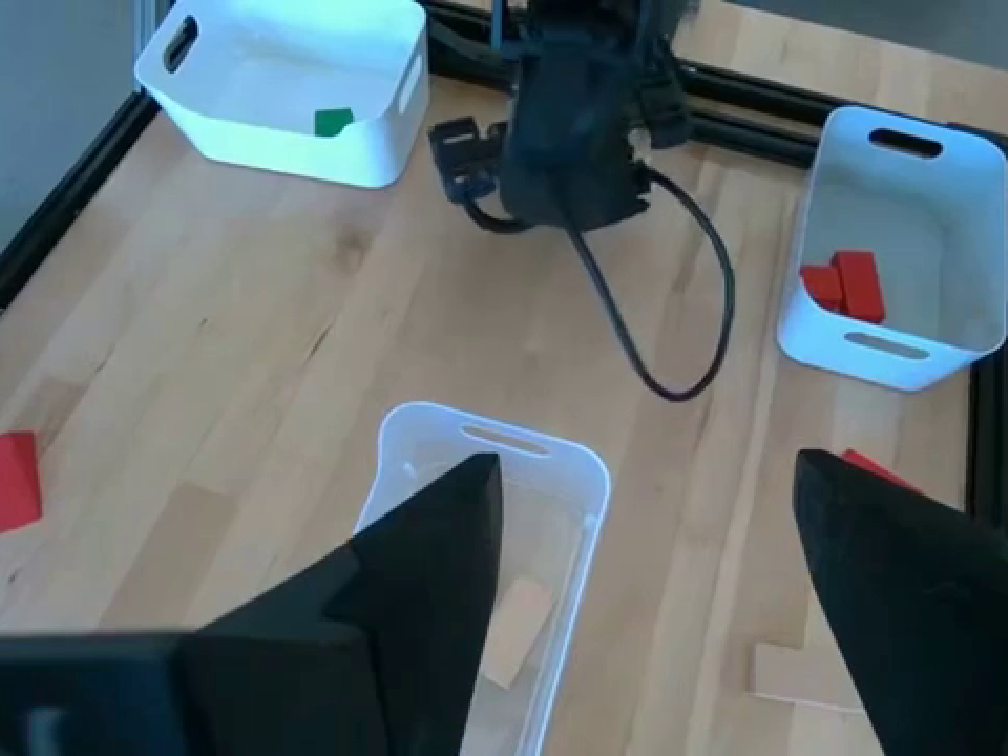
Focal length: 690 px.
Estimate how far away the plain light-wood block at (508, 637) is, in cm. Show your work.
Physical span: about 6.0 cm
Endpoints: (487, 677), (537, 584)
Span in the image = sqrt((537 - 487)^2 + (677 - 584)^2) = 106 px
Depth = focal length * physical span / span in the image = 690 * 6.0 / 106 = 39.1 cm
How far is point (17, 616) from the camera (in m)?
0.41
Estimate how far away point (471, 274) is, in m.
0.54
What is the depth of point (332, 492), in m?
0.46
